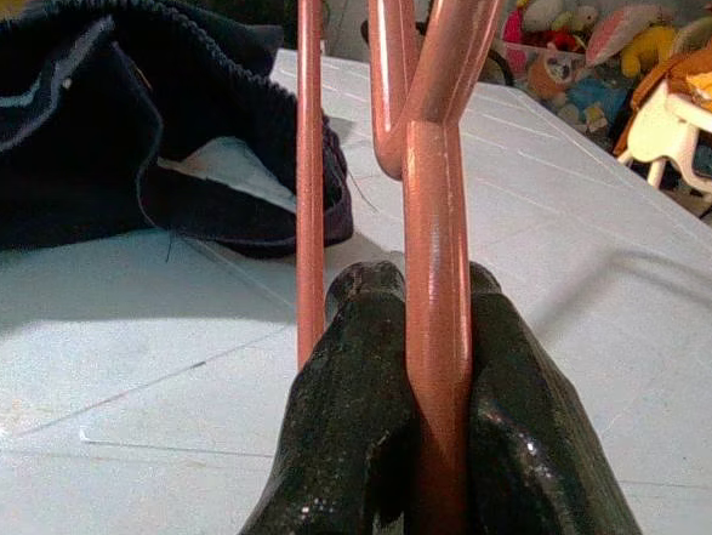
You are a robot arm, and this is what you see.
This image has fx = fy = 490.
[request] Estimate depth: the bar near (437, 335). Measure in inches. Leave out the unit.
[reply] 2.5
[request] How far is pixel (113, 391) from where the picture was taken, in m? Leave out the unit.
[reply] 0.157
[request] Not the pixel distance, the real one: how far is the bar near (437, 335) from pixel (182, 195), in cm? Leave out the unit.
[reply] 16.0
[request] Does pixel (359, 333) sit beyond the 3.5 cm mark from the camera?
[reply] yes
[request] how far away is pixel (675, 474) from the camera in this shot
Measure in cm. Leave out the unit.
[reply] 16.5
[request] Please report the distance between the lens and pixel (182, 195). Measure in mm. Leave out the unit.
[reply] 196
